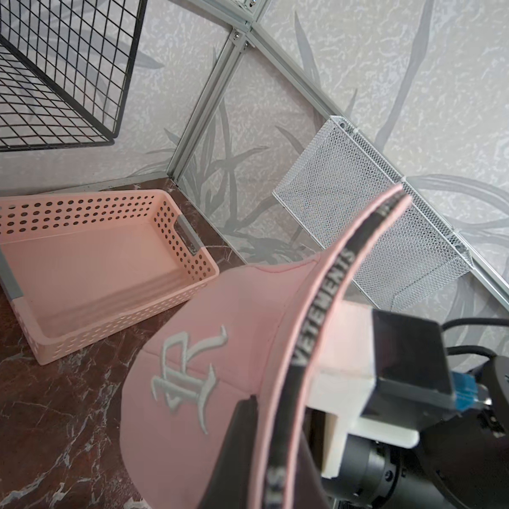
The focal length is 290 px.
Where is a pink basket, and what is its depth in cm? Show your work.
Pixel: (97, 258)
Edges: (3, 286), (177, 207)
Apparent size = √((177 − 3)² + (286 − 207)²) = 191 px
Physical size ≈ 30.5 cm
Depth = focal length × physical size ÷ apparent size = 290 × 30.5 ÷ 191 = 46.3 cm
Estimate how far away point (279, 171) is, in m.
0.701
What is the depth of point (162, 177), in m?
0.773
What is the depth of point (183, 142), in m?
0.759
